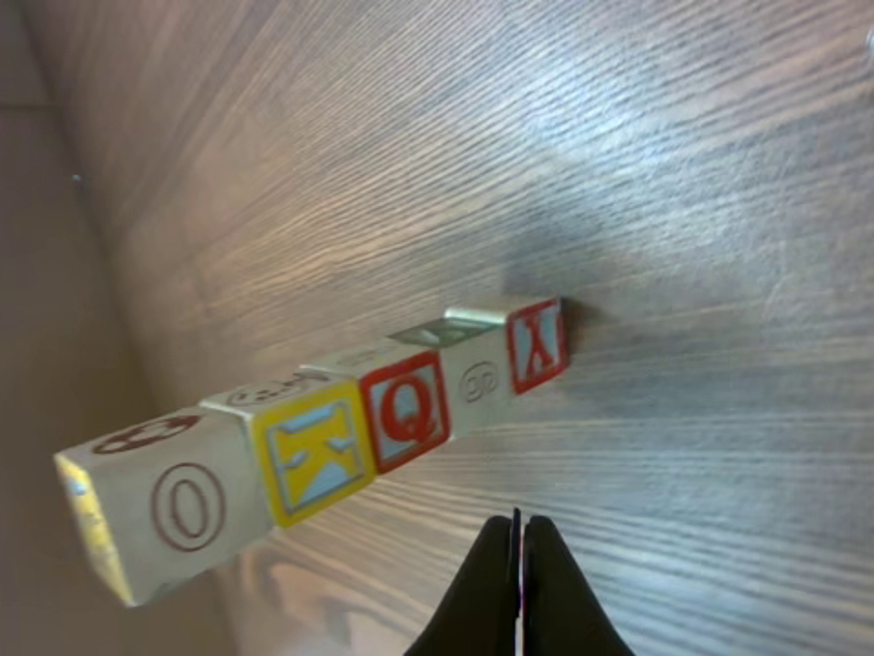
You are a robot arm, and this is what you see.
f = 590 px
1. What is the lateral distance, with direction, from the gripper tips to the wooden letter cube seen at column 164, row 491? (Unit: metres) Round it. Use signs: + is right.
-0.07
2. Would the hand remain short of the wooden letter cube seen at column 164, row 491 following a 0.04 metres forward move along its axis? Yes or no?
no
